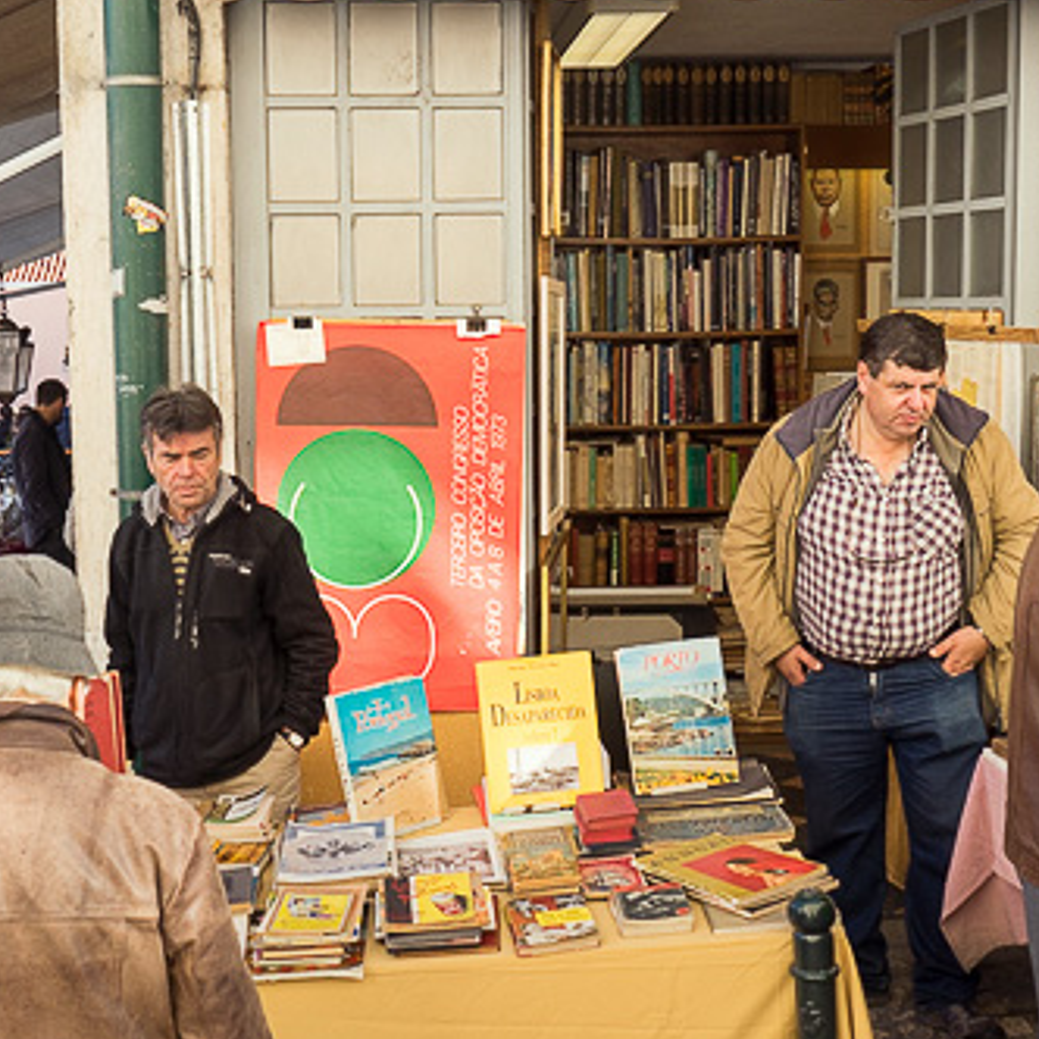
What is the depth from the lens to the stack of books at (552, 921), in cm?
323.8
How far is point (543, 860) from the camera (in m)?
3.56
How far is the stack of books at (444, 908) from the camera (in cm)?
328.5
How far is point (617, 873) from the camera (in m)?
3.51
